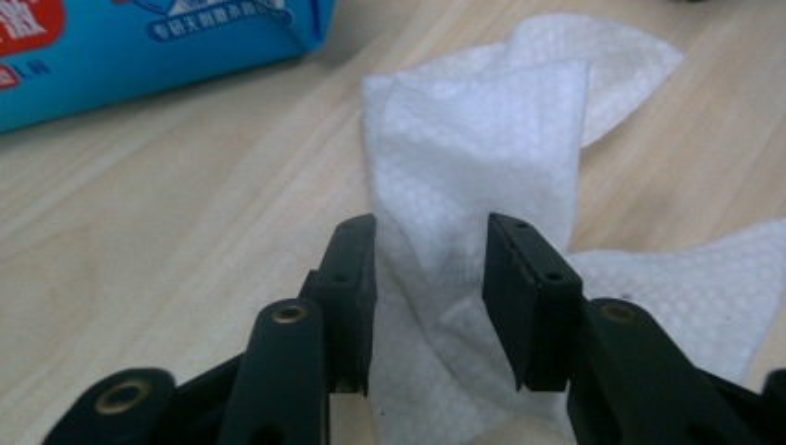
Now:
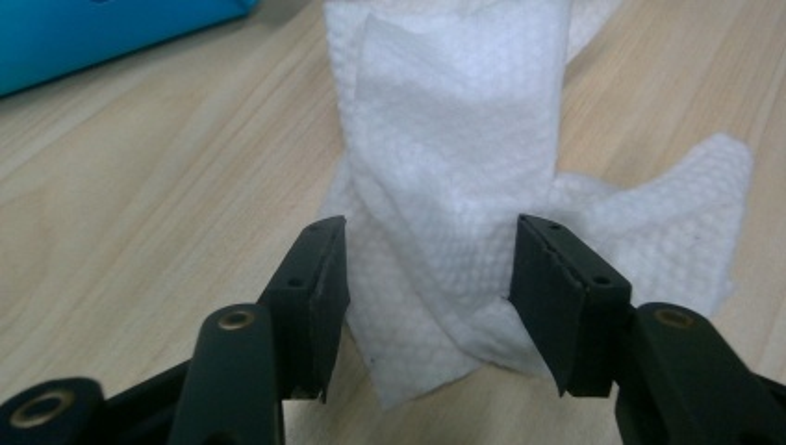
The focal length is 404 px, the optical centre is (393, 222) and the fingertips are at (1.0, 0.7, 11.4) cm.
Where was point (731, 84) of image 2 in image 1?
[775, 181]
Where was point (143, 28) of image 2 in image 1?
[200, 66]
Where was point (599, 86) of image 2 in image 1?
[649, 169]
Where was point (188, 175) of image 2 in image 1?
[237, 224]
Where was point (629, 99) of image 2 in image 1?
[676, 186]
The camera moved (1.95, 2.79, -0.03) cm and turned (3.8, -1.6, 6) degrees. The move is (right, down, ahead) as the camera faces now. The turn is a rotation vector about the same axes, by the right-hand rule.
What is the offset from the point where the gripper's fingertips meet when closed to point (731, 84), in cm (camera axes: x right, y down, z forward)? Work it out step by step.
Same point in image 1: (775, 181)
Lens distortion: small
Corrected for the turn = (775, 181) rotated by (-3.8, 1.6, -6) degrees = (789, 166)
Shift in y = 166 - 84 = 82 px
Pixels from centre = 166 - 222 = -56 px
Depth = (focal length * move down - pixels from centre * move ahead) / shift = (404 * 2.79 - (-56) * (-0.03)) / 82 = (1127.16 - 1.68) / 82 = 1125.48 / 82 = 13.7 cm
Right of the camera: about 11.6 cm
Down from the camera: about -4.8 cm
Offset = (right, down, depth) - fingertips = (11.6, -4.8, 13.7) - (1.0, 0.7, 11.4) = (10.6, -5.5, 2.3) cm
Between the fingers? no
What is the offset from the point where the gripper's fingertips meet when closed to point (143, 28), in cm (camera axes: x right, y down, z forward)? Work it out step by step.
Same point in image 1: (200, 66)
Lens distortion: small
Corrected for the turn = (200, 66) rotated by (-3.8, 1.6, -6) degrees = (204, 117)
Shift in y = 117 - 28 = 89 px
Pixels from centre = 117 - 222 = -105 px
Depth = (focal length * move down - pixels from centre * move ahead) / shift = (404 * 2.79 - (-105) * (-0.03)) / 89 = (1127.16 - 3.15) / 89 = 1124.01 / 89 = 12.6 cm
Right of the camera: about -7.9 cm
Down from the camera: about -6.2 cm
Offset = (right, down, depth) - fingertips = (-7.9, -6.2, 12.6) - (1.0, 0.7, 11.4) = (-8.9, -6.9, 1.2) cm
Between the fingers? no
